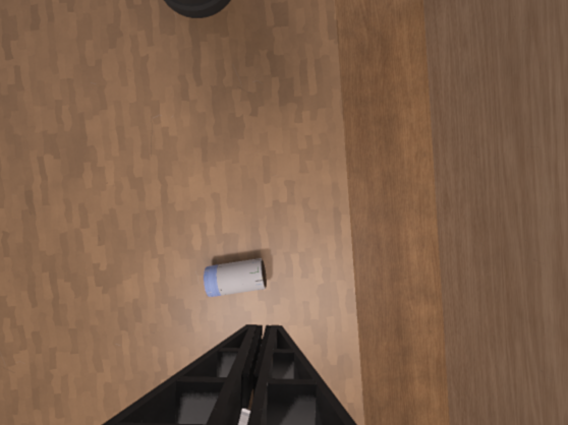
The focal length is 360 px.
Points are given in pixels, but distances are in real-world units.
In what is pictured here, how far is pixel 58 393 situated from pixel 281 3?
0.509 m

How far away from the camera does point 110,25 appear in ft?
1.303

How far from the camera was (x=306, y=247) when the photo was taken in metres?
0.401

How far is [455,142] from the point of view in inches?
33.44

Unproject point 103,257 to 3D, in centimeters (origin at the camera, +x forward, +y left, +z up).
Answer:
(41.5, 20.3, -5.1)

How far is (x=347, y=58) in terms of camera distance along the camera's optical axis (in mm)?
1001

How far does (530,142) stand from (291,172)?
1.437ft

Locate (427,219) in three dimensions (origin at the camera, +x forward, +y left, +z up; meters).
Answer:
(1.018, -0.417, -0.019)

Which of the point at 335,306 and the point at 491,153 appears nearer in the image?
the point at 335,306

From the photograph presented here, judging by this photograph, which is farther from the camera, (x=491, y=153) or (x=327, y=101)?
(x=491, y=153)

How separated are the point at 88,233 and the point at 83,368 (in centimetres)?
15.6

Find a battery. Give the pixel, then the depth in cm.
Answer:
[235, 278], 37.4 cm

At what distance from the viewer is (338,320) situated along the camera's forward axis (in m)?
0.404

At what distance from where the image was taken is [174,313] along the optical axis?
1.361 ft

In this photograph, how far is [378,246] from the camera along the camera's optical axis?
1.032m

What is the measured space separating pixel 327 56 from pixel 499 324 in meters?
0.654

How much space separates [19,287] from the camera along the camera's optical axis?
1.388 ft
